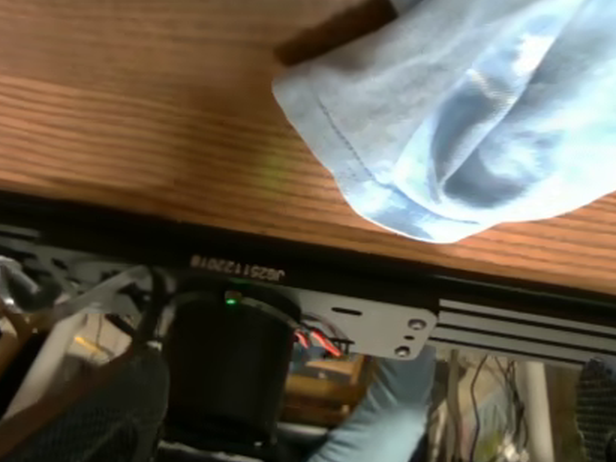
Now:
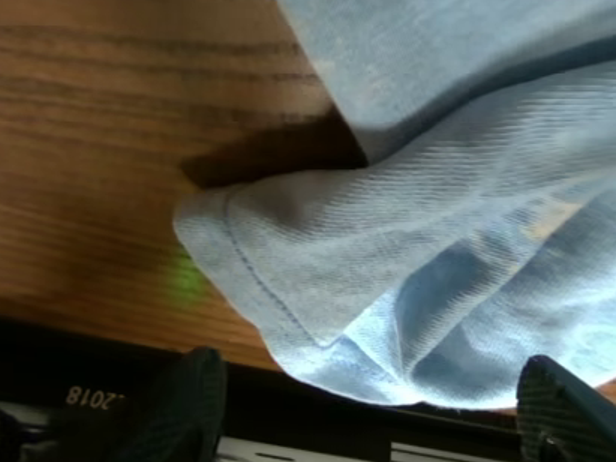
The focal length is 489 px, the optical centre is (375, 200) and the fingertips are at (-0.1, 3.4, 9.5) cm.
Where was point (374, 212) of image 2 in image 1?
[407, 48]
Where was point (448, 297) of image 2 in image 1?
[466, 126]
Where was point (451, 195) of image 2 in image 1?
[455, 26]
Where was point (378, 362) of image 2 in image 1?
[421, 203]
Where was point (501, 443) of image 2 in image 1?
[530, 301]
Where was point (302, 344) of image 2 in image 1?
[364, 179]
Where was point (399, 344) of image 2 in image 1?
[433, 167]
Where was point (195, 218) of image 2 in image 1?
[288, 80]
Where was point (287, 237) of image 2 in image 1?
[351, 80]
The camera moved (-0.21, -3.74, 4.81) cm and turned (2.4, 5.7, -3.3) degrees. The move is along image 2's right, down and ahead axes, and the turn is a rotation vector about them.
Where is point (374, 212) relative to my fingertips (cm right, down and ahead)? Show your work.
In image 1: (407, 48)
Lens distortion: small
With the camera's turn undone = (407, 48) rotated by (-2.4, -5.7, 3.3) degrees = (366, 71)
Shift in y = 71 - 212 = -141 px
Pixels from centre = 71 - 200 = -129 px
Depth = (focal length * move down - pixels from centre * move ahead) / shift = (489 * (-3.74) - (-129) * 4.81) / (-141) = (-1828.86 - (-620.49)) / (-141) = -1208.37 / (-141) = 8.6 cm
Right of the camera = (x - centre x) * depth / focal length = (374 - 375) * 8.6 / 489 = 0.0 cm
Down from the camera = (y - centre y) * depth / focal length = (212 - 200) * 8.6 / 489 = 0.2 cm
Offset = (right, down, depth) - fingertips = (0.0, 0.2, 8.6) - (-0.1, 3.4, 9.5) = (0.1, -3.2, -0.9) cm
Is that point where the fingertips would close? no
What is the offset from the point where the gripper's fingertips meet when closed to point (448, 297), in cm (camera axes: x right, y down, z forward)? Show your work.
In image 1: (466, 126)
Lens distortion: small
With the camera's turn undone = (466, 126) rotated by (-2.4, -5.7, 3.3) degrees = (420, 152)
Shift in y = 152 - 297 = -145 px
Pixels from centre = 152 - 200 = -48 px
Depth = (focal length * move down - pixels from centre * move ahead) / shift = (489 * (-3.74) - (-48) * 4.81) / (-145) = (-1828.86 - (-230.88)) / (-145) = -1597.98 / (-145) = 11.0 cm
Right of the camera = (x - centre x) * depth / focal length = (448 - 375) * 11.0 / 489 = 1.6 cm
Down from the camera = (y - centre y) * depth / focal length = (297 - 200) * 11.0 / 489 = 2.2 cm
Offset = (right, down, depth) - fingertips = (1.6, 2.2, 11.0) - (-0.1, 3.4, 9.5) = (1.7, -1.2, 1.5) cm
Is that point where the fingertips would close? no
